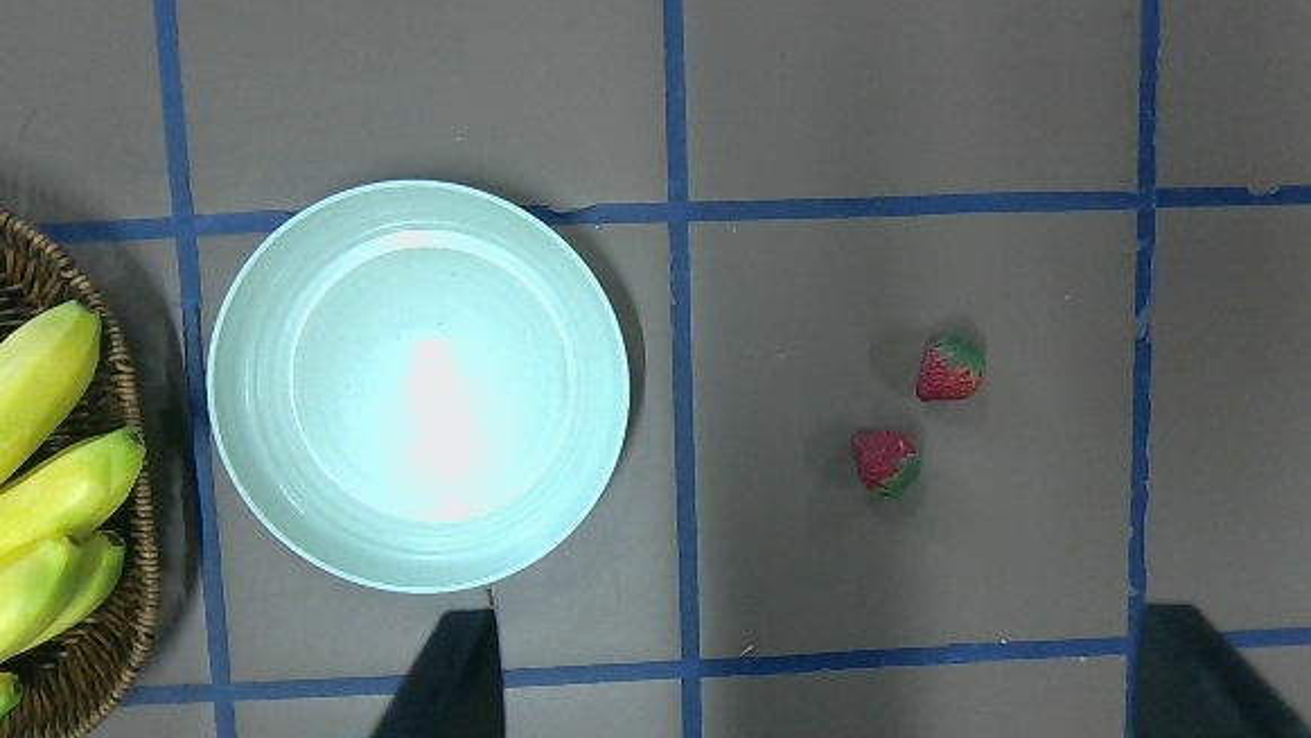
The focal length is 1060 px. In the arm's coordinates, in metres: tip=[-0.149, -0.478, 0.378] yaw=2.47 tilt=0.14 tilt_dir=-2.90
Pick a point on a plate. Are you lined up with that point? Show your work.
Plate: at (418, 366)
Where the gripper would land: (715, 380)
Offset right in the image ≈ -0.145 m
Offset up in the image ≈ 0.011 m
Image right, in the arm's axes = (cos(yaw), sin(yaw)) = (cos(2.47), sin(2.47)) = (-0.783, 0.622)
Image up, in the arm's axes = (-sin(yaw), cos(yaw)) = (-0.622, -0.783)
Move = offset right × image right + offset up × image up = -0.145 × (-0.783, 0.622) + 0.011 × (-0.622, -0.783) = (0.107, -0.099) m
Goal = tip + move = (-0.149, -0.478) + (0.107, -0.099) = (-0.042, -0.577) m
Distance to move = √(0.107² + (-0.099)²) = 0.146 m
Lined up (within 0.02 m)? 0.146 ≥ 0.02, so no
